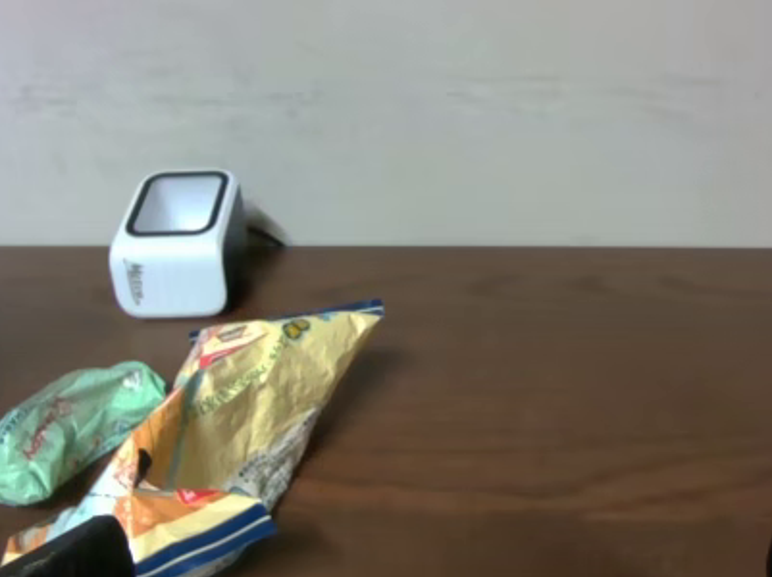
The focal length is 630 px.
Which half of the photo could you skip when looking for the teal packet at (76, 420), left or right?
Right
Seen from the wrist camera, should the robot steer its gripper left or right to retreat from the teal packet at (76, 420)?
Right
